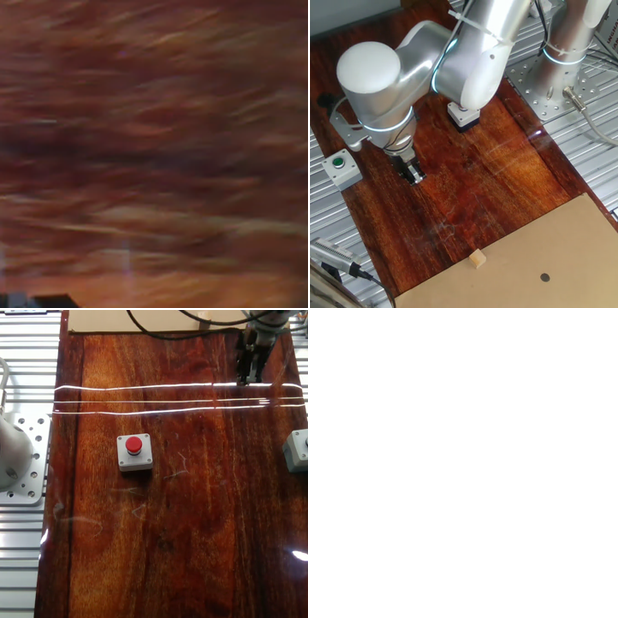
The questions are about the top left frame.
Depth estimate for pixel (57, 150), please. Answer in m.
0.331 m
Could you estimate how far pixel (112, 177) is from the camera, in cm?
33.6 cm
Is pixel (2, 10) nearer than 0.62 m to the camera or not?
Yes
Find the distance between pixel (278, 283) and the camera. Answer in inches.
13.8 in
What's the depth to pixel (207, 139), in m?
0.340 m
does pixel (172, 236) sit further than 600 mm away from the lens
No
